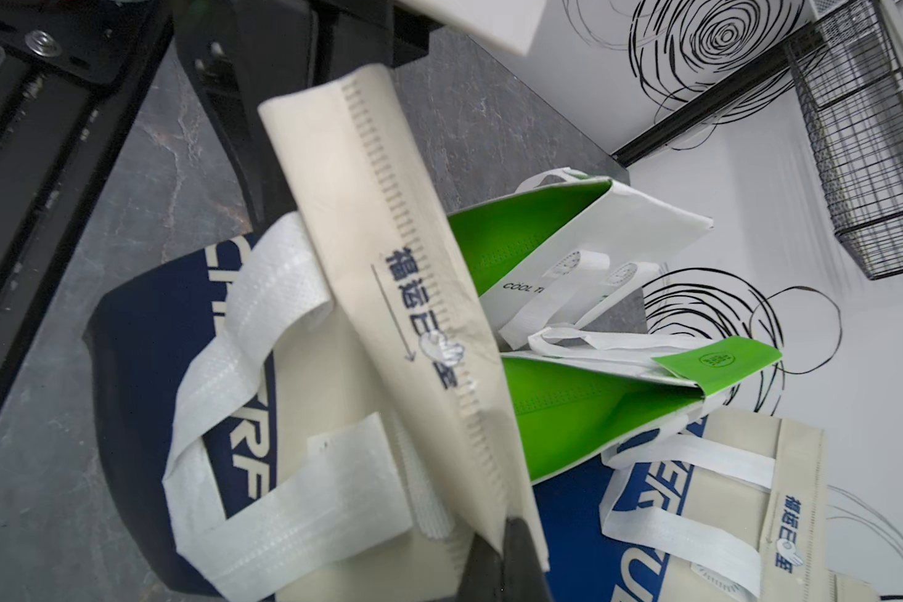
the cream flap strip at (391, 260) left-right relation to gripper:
Left
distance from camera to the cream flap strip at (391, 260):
0.095 m
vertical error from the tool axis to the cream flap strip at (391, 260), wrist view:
0.054 m up
